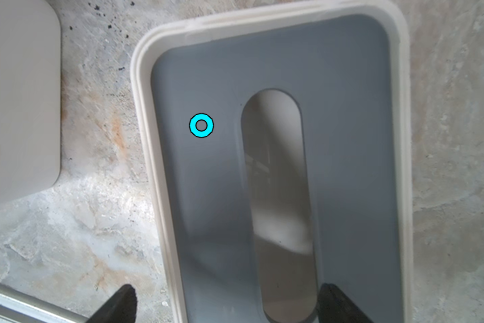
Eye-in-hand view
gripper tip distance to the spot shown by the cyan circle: 0.07 m
